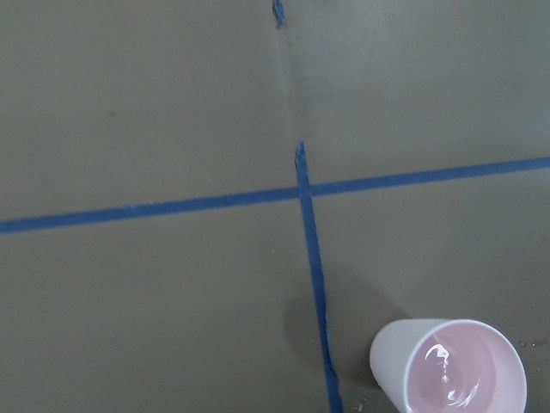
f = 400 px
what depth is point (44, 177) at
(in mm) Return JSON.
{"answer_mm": 298}
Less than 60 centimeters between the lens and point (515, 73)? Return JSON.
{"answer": true}
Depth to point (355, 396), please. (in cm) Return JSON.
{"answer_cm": 30.3}
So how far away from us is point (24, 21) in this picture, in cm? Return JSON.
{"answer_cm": 31.4}
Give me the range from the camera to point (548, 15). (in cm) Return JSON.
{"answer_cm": 37.9}
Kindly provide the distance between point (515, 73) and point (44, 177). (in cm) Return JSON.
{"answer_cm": 40.9}
